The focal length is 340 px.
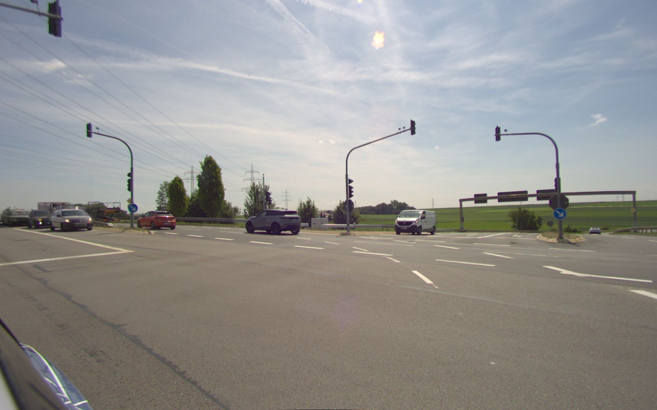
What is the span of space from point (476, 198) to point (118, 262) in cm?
6441

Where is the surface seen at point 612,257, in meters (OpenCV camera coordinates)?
(9.85, 1.78, 11.63)

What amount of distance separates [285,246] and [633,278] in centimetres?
1085

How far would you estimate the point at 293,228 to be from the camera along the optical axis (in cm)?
2041

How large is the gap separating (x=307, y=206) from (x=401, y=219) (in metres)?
35.0

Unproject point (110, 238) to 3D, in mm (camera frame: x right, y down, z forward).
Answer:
(-11421, 1839, 18342)

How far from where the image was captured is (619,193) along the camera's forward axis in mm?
50832

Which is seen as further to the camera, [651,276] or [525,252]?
[525,252]

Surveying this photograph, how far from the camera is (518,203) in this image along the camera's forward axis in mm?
60127

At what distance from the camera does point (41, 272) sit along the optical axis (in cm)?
861

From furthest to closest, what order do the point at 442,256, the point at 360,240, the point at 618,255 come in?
the point at 360,240, the point at 618,255, the point at 442,256

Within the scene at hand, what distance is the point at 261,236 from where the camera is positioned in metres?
21.1

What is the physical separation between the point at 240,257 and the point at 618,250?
1512cm

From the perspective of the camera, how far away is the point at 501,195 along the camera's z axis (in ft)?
203

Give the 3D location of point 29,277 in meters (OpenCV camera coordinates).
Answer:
(-6.78, 1.65, 7.89)

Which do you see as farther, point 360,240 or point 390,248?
point 360,240

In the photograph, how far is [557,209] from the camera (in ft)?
60.6

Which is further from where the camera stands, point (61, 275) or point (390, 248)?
point (390, 248)

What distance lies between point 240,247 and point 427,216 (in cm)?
1734

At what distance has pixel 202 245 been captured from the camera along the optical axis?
14.7m

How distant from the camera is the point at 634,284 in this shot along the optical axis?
6574 millimetres

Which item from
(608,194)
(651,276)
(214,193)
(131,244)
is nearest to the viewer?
(651,276)

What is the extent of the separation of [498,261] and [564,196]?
185ft
